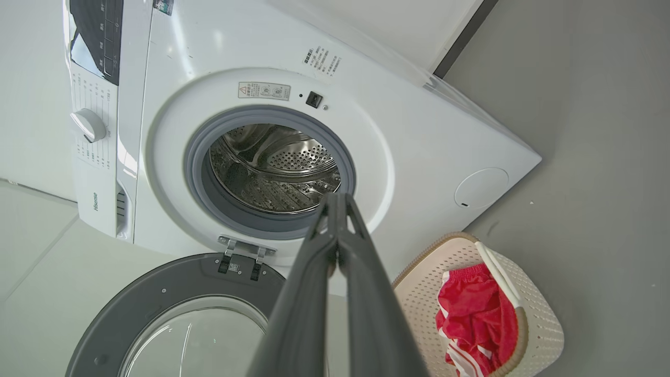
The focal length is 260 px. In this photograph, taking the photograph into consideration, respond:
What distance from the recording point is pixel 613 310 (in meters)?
0.360

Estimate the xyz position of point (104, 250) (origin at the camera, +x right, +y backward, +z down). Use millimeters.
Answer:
(-1064, -1189, 308)

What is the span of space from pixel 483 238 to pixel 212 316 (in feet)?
2.054

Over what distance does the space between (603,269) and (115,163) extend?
2.846 feet

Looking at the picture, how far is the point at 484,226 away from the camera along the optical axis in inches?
24.05

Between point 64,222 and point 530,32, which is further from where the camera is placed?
point 64,222

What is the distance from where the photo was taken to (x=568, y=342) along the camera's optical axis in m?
0.396

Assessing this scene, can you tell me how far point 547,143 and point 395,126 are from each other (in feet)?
1.187

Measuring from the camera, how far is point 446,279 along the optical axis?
0.547m

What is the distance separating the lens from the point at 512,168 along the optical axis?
515mm

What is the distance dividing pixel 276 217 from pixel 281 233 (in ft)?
0.178

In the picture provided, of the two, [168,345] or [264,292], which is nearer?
[168,345]

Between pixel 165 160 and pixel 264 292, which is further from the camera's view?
pixel 264 292

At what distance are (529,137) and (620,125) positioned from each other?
161mm

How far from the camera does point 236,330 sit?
21.57 inches

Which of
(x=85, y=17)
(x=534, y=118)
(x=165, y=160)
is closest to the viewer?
(x=85, y=17)

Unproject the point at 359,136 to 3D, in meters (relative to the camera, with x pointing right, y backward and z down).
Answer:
(0.051, -0.475, -0.089)

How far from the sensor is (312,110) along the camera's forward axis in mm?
442

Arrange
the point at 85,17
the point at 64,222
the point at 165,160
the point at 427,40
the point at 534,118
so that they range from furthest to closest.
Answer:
the point at 64,222 → the point at 427,40 → the point at 534,118 → the point at 165,160 → the point at 85,17

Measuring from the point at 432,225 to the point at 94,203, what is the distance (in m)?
0.762

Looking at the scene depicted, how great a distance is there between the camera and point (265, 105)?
439 millimetres

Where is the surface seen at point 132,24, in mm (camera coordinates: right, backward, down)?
(-272, -345, -219)

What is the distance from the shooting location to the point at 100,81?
1.295 ft
